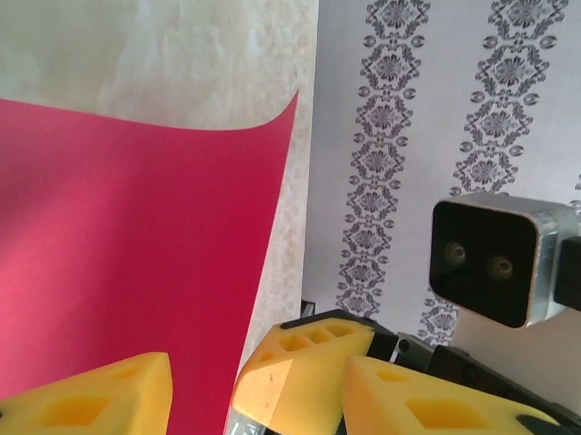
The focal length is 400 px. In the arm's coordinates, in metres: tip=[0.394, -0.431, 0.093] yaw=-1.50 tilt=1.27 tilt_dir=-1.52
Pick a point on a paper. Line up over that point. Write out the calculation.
Paper: pixel (104, 240)
Going straight down, the gripper lands at: (20, 311)
Error right in the picture: about 0.037 m
Error up in the picture: about 0.004 m
Picture right, in the arm's axes = (cos(yaw), sin(yaw)) = (cos(-1.50), sin(-1.50)) = (0.071, -0.997)
Picture up, in the arm's axes = (-sin(yaw), cos(yaw)) = (0.997, 0.071)
Move = error right * picture right + error up * picture up = 0.037 * (0.071, -0.997) + 0.004 * (0.997, 0.071) = (0.007, -0.037) m
New position = tip + move = (0.394, -0.431) + (0.007, -0.037) = (0.401, -0.468) m
Length of the move = sqrt(0.007^2 + (-0.037)^2) = 0.038 m
Lined up to begin with (within 0.02 m)? 0.038 >= 0.02, so no
